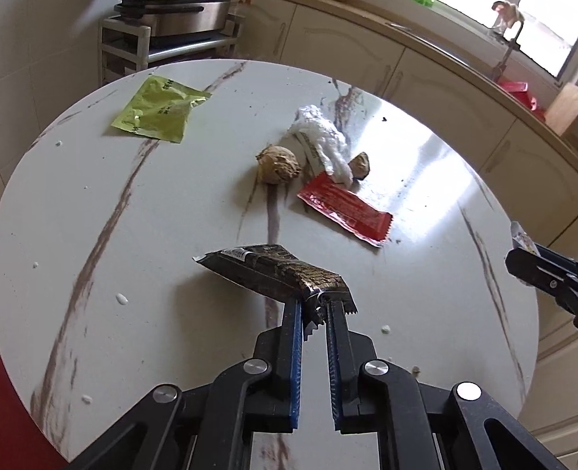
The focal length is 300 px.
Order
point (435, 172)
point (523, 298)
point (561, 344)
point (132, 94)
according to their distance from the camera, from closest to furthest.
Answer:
point (523, 298), point (132, 94), point (435, 172), point (561, 344)

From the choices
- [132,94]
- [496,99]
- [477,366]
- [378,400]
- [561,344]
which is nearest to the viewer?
[378,400]

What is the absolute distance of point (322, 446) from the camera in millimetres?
136

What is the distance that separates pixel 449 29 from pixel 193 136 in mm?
1359

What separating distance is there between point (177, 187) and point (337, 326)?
0.595 feet

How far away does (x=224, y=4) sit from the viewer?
0.744 meters

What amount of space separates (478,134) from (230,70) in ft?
2.582

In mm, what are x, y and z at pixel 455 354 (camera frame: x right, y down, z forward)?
(121, 89, 189)

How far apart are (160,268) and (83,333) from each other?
6.6cm

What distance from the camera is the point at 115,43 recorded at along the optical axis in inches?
26.68

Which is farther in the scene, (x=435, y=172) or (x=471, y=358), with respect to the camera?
(x=435, y=172)

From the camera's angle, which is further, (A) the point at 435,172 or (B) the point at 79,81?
(B) the point at 79,81

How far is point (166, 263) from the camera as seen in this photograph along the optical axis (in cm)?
18.7

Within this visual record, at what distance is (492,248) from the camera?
0.938 ft

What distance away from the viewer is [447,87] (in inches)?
30.13

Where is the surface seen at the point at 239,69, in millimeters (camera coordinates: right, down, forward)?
(-79, -250, 412)

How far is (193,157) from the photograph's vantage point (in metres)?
0.258

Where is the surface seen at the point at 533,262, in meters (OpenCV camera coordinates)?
(0.147, 0.017, 0.140)

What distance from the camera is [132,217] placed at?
20.3 centimetres

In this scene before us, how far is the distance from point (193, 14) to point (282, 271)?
2.901ft

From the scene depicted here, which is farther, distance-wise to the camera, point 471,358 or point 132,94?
point 132,94

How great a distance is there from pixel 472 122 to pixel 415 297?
83.7cm

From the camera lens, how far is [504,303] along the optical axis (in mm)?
236
